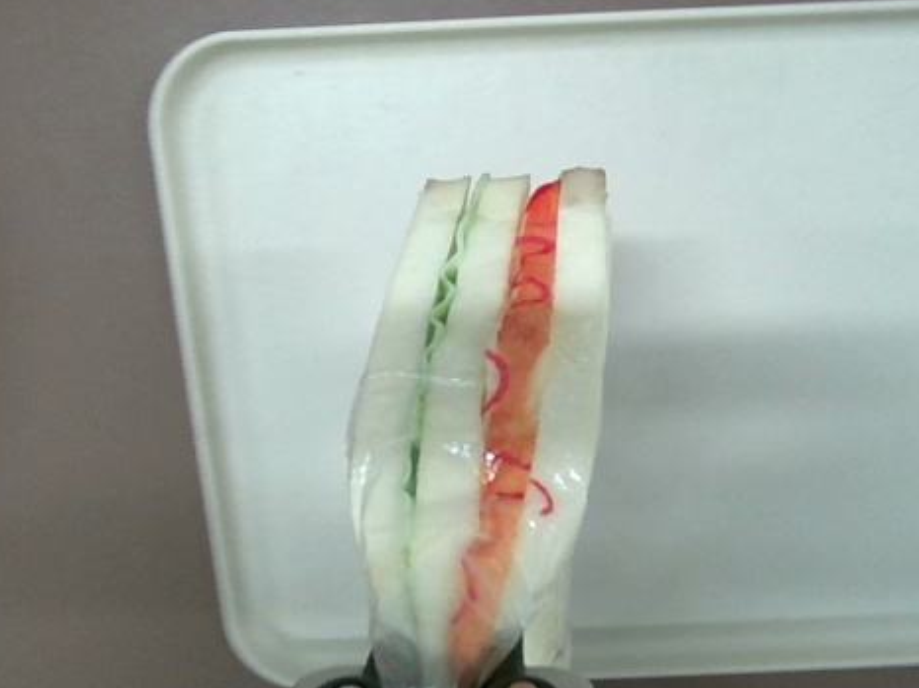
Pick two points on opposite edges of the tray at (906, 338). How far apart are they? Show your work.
Real size ≈ 27.0 cm
Edge pixels: (642, 12), (672, 675)
Size in the image = √((672 - 642)² + (675 - 12)²) = 664 px
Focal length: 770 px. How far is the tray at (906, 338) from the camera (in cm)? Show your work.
Distance from the camera = focal length × real size / size in the image = 770 × 27.0 / 664 = 31.3 cm
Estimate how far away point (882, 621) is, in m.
0.34
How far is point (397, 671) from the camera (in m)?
0.13
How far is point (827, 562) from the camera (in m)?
0.33
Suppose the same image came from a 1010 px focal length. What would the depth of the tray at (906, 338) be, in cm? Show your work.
Distance from the camera = focal length × real size / size in the image = 1010 × 27.0 / 664 = 41.1 cm
